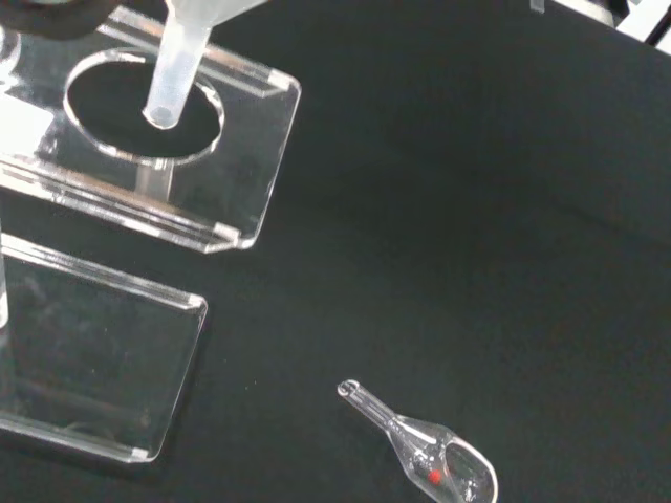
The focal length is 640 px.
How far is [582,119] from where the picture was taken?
2.079 ft

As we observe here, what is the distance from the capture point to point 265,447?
1.125ft

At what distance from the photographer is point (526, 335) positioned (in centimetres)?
45.4

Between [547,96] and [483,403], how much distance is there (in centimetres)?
35.3

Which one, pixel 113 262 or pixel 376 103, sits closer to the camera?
pixel 113 262

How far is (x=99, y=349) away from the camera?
33.8cm

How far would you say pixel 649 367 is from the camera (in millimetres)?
483

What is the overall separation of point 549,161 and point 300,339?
0.314 m

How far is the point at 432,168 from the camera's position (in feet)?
1.685

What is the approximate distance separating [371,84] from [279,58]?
81 mm

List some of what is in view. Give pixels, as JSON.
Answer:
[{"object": "funnel", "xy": [172, 73]}, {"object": "clear stand", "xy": [225, 157]}, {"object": "glass scoop", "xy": [425, 456]}]

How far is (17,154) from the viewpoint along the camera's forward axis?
0.564 ft

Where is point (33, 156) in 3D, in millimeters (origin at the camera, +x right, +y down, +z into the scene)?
(-82, -26, 173)

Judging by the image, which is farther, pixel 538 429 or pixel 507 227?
pixel 507 227

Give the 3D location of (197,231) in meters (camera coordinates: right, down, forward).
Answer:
(-0.039, -0.006, 0.179)

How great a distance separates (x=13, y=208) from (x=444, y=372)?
0.275 metres

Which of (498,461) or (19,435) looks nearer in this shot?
(19,435)

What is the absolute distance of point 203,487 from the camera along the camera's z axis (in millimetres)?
321
